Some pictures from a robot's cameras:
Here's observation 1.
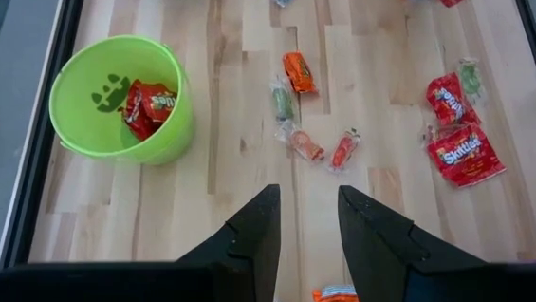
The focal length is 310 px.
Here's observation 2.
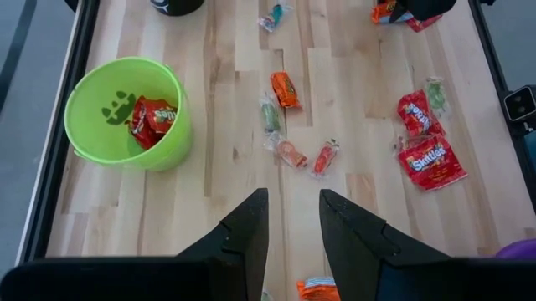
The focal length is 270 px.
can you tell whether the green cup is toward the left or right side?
Left.
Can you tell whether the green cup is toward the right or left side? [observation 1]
Left.
